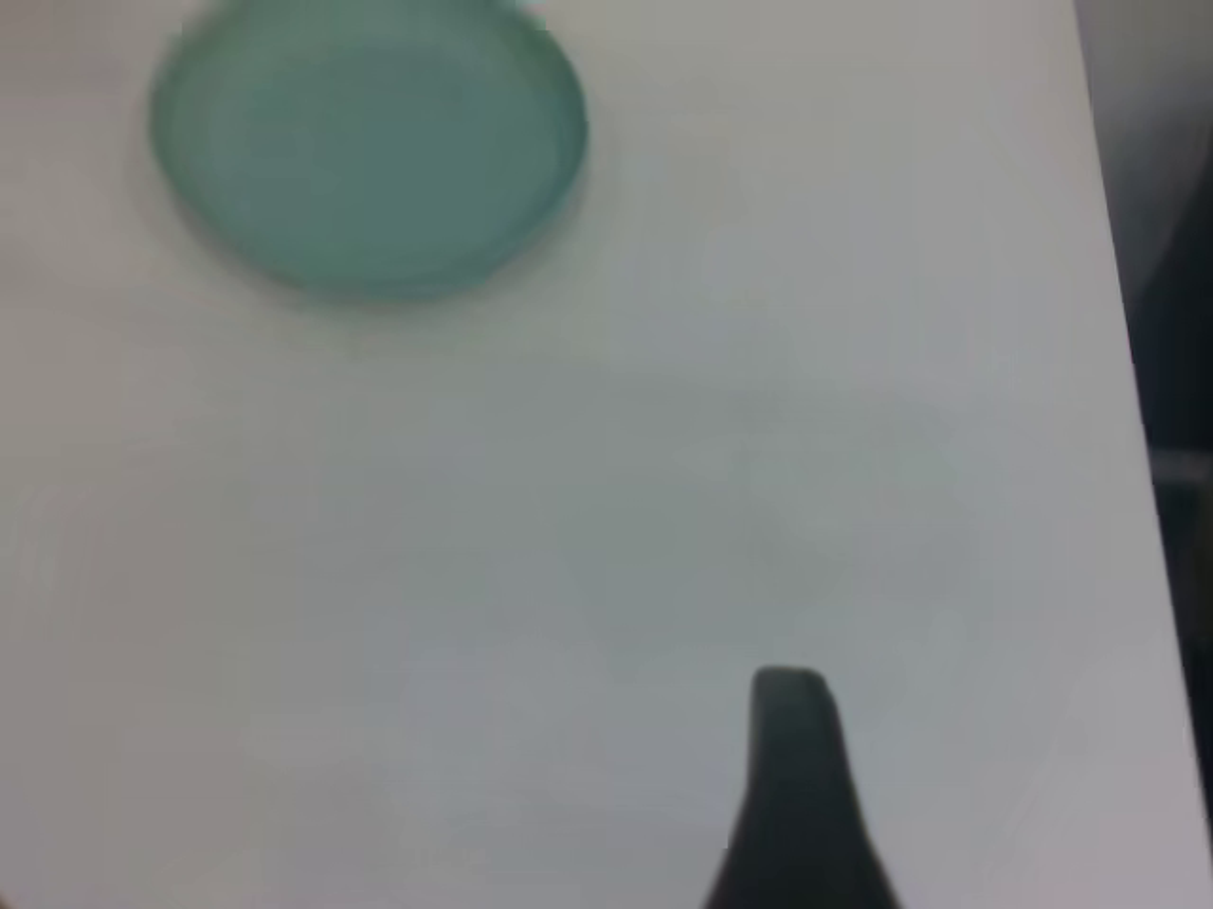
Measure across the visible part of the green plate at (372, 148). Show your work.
Physical size ≈ 19.9 cm
Edges: (154, 150), (584, 150)
Size in the image = 584 - 154 = 430 px
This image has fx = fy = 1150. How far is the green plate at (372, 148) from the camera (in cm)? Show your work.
Distance from the camera = focal length · physical size / size in the image = 1150 · 19.9 / 430 = 53.2 cm
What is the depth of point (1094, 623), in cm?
48.0
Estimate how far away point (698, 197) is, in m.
0.569
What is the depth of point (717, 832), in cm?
42.6
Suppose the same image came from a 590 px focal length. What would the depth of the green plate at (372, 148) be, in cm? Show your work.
Distance from the camera = focal length · physical size / size in the image = 590 · 19.9 / 430 = 27.3 cm
